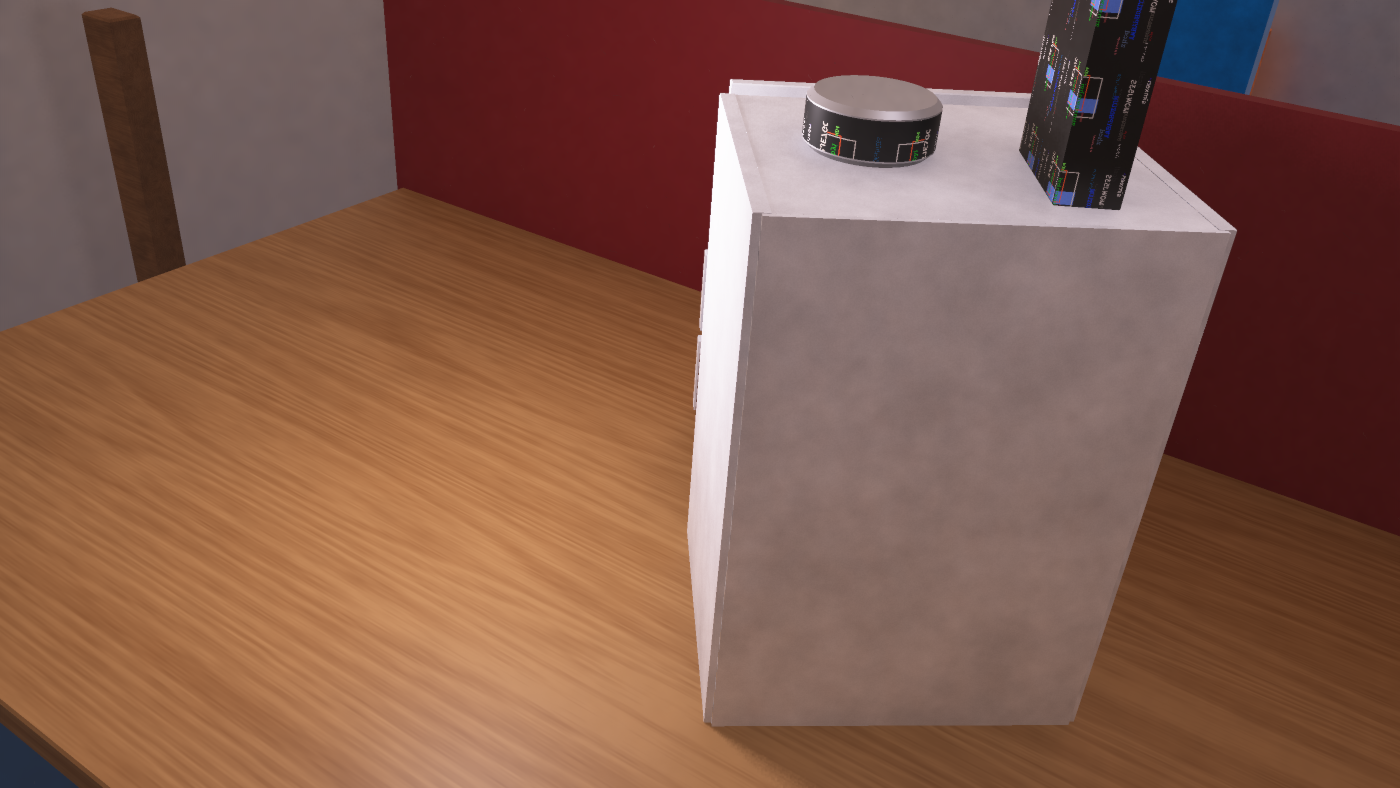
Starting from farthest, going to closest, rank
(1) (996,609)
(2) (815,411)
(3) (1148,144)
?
(3) (1148,144) → (1) (996,609) → (2) (815,411)

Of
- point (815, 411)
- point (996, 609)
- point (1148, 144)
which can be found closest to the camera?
point (815, 411)

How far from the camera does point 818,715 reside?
0.81m

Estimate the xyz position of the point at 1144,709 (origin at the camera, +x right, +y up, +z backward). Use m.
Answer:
(0.336, -0.239, -0.856)

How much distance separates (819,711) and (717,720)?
0.241ft

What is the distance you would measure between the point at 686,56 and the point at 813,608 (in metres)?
0.76

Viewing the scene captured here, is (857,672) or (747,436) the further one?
(857,672)

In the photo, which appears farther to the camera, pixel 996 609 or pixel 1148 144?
pixel 1148 144

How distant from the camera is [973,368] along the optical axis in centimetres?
67.1

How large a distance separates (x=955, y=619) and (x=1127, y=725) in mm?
182

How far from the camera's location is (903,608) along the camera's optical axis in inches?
30.18

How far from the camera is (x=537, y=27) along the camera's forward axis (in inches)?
55.03

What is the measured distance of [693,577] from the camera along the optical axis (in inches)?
36.58

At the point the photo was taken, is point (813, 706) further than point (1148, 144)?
No

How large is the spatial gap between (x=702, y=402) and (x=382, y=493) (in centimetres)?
33.2

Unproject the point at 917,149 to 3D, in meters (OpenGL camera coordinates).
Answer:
(0.132, 0.149, -0.689)

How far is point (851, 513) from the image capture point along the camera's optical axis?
0.72m

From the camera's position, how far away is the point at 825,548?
0.73 metres

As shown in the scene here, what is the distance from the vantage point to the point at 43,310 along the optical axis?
106.29 inches

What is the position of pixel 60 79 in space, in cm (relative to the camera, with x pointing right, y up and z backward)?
(-143.2, 70.4, -253.5)

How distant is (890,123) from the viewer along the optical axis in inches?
26.49

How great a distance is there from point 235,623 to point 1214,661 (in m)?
0.77

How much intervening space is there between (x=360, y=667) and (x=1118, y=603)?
61.9 centimetres
